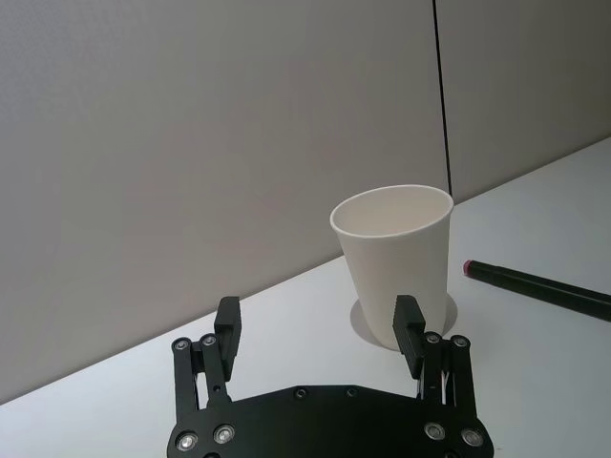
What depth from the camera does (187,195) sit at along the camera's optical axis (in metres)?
0.367

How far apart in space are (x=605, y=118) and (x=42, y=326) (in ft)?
2.626

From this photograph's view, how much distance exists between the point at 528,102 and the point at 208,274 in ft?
1.555

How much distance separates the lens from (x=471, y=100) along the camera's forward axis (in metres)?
0.467

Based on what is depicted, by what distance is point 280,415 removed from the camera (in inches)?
4.45

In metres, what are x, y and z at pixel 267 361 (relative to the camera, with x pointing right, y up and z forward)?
(-0.032, -0.113, 0.325)

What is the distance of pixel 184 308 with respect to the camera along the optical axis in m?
0.406

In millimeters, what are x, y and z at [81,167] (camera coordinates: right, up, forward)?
(-194, 55, 324)

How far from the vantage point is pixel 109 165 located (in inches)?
13.06

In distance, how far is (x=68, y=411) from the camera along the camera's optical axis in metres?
0.327

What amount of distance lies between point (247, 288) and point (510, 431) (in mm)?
284

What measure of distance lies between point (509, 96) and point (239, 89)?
0.360 meters

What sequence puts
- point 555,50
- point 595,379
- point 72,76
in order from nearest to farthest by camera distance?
1. point 595,379
2. point 72,76
3. point 555,50

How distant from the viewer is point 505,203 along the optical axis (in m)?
0.473

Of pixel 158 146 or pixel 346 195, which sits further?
pixel 346 195

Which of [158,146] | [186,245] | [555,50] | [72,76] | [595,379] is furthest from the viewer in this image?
[555,50]

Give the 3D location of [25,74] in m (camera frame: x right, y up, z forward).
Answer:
(-0.216, 0.121, 0.288)

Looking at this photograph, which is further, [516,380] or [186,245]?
[186,245]

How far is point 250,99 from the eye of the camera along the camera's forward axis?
1.184 ft

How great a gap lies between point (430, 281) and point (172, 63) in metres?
0.280

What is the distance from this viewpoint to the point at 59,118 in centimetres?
30.6

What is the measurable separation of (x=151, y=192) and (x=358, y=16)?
26.9 cm

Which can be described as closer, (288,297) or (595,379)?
(595,379)
